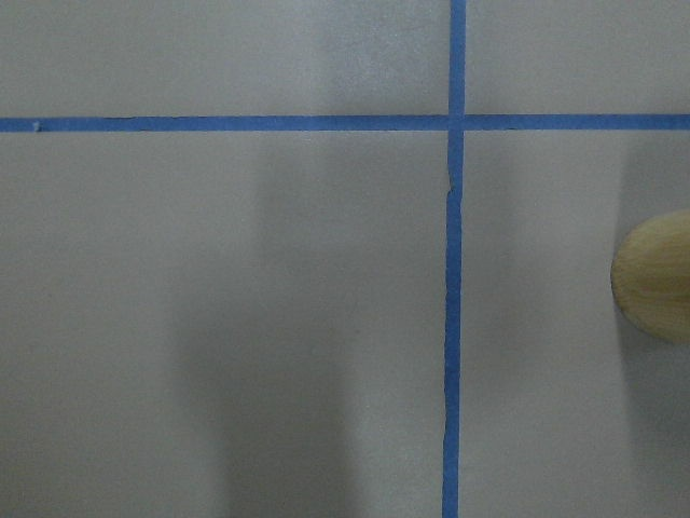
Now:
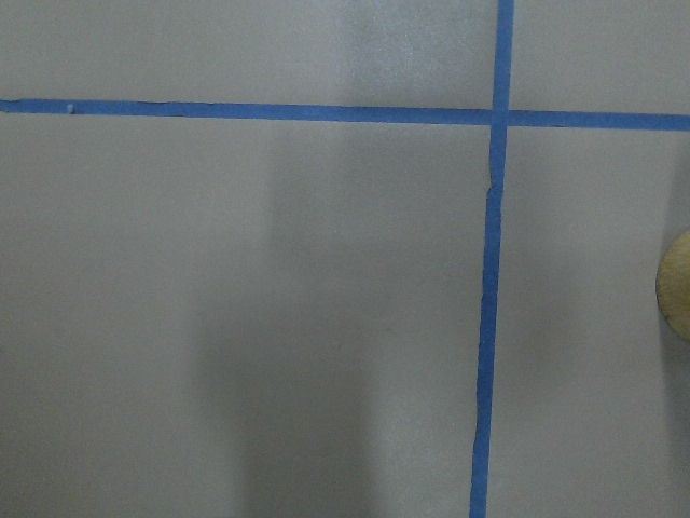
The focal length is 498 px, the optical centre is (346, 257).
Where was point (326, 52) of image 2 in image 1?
[286, 64]
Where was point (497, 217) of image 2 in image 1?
[457, 219]
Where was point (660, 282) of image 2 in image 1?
[614, 275]
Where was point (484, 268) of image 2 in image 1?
[447, 268]
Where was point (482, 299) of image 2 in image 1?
[446, 298]
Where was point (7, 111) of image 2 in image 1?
out of view
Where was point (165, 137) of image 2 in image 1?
[131, 152]
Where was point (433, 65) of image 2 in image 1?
[391, 73]
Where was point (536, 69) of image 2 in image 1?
[489, 75]
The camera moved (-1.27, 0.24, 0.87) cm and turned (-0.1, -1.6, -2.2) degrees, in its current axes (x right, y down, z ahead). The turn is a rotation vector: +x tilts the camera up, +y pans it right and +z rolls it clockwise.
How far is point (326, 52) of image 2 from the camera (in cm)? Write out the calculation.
In image 1: (286, 64)
Lens distortion: small
Corrected for the turn = (286, 64) rotated by (0.1, 1.6, 2.2) degrees = (307, 62)
Shift in x = 307 − 326 = -19 px
Pixels from centre = 307 − 346 = -39 px
Depth = (focal length × move right − pixels from centre × move ahead) ÷ shift = (498 × (-1.27) − (-39) × 0.87) ÷ (-19) = (-632.46 − (-33.93)) ÷ (-19) = -598.53 ÷ (-19) = 31.5 cm
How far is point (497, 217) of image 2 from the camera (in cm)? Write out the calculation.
In image 1: (457, 219)
Lens distortion: small
Corrected for the turn = (457, 219) rotated by (0.1, 1.6, 2.2) degrees = (473, 222)
Shift in x = 473 − 497 = -24 px
Pixels from centre = 473 − 346 = 127 px
Depth = (focal length × move right − pixels from centre × move ahead) ÷ shift = (498 × (-1.27) − 127 × 0.87) ÷ (-24) = (-632.46 − 110.49) ÷ (-24) = -742.95 ÷ (-24) = 31.0 cm
